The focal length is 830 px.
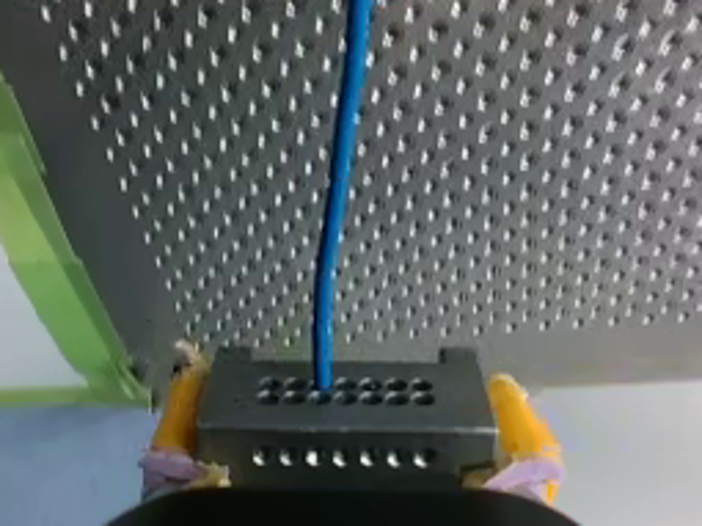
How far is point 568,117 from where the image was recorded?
400 millimetres

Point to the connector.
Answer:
(342, 419)

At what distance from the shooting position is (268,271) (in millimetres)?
484

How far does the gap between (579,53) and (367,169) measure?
115 mm

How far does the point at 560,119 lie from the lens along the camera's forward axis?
0.402 metres

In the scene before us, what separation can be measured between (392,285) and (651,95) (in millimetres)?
177

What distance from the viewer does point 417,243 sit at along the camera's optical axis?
46.4 centimetres

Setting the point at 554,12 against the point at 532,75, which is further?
the point at 532,75

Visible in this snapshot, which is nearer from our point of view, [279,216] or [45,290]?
[279,216]

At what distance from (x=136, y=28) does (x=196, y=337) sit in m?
0.220

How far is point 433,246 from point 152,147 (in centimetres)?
16.1

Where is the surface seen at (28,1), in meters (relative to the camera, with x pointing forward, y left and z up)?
(0.366, 0.142, 0.115)

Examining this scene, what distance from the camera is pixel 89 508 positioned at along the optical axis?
2.338 ft

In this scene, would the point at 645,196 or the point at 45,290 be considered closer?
the point at 645,196

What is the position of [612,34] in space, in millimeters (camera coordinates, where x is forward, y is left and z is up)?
(369, -115, 100)

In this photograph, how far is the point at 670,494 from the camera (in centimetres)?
70.1

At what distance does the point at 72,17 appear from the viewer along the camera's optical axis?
1.215 ft

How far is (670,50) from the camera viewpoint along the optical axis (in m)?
0.376
